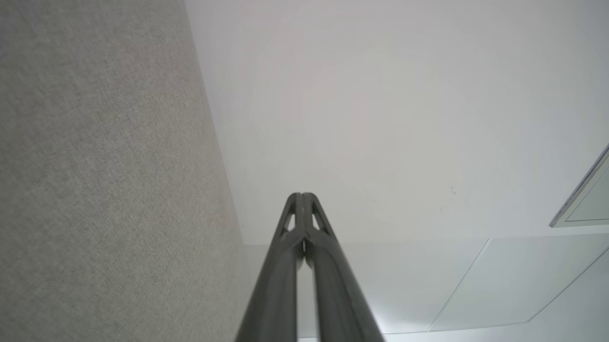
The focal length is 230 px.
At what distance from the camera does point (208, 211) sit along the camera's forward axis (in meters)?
0.335

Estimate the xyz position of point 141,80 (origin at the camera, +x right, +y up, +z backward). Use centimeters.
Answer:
(-14.4, 7.4, -20.6)

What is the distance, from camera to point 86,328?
149 millimetres

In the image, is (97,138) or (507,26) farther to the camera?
(507,26)

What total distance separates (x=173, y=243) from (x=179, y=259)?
0.022m

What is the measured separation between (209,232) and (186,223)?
0.072 metres

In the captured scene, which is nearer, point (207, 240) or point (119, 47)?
point (119, 47)

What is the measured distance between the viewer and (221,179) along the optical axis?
403 millimetres

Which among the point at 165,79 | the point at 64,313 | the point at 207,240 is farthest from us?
the point at 207,240

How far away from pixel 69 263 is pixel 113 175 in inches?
2.52

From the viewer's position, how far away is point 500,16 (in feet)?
1.382

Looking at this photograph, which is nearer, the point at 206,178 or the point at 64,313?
the point at 64,313

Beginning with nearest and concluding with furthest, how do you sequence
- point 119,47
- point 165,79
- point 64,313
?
point 64,313
point 119,47
point 165,79

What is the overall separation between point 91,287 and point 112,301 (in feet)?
0.083

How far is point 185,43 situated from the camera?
0.972ft

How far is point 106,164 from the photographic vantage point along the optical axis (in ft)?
0.549

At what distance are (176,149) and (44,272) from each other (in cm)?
15.6

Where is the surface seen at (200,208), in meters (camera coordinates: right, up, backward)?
(-0.136, -0.060, -0.310)

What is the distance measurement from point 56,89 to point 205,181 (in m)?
0.213

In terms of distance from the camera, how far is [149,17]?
0.221m

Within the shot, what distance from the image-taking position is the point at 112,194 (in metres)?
0.171

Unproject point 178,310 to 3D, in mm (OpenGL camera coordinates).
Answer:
(-137, -162, -252)

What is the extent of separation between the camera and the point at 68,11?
138 mm
